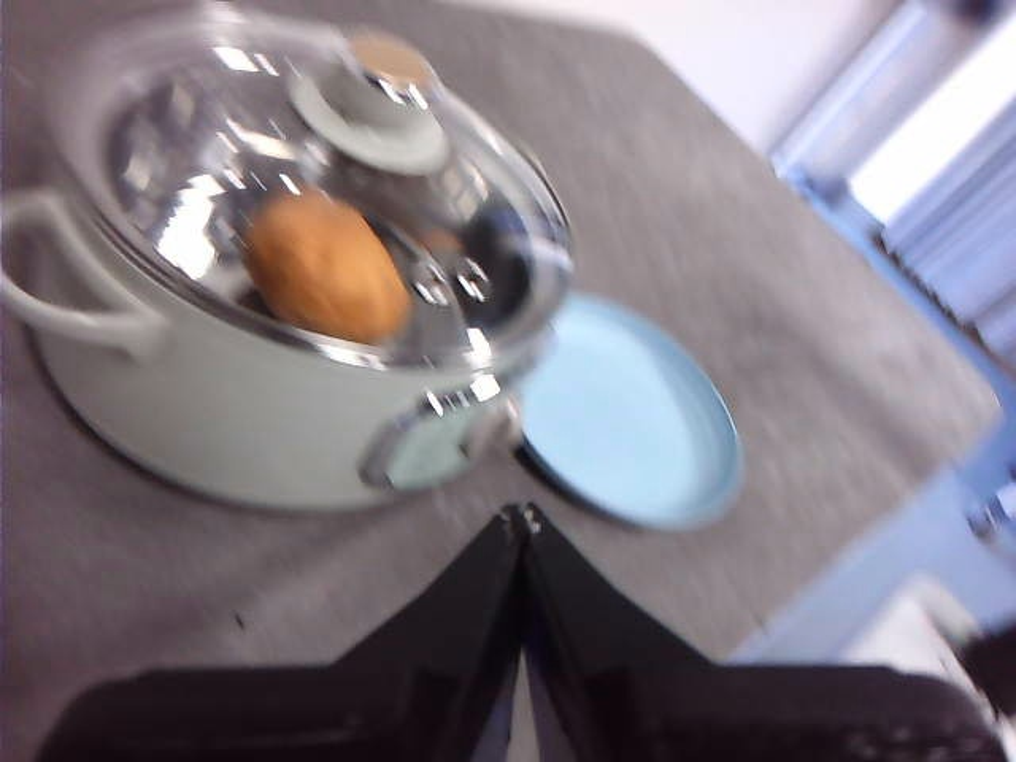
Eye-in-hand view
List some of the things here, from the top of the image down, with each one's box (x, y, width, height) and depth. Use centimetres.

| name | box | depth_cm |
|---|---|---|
| orange food item | [246, 190, 165, 153] | 34.3 |
| light blue plate | [524, 295, 217, 235] | 52.6 |

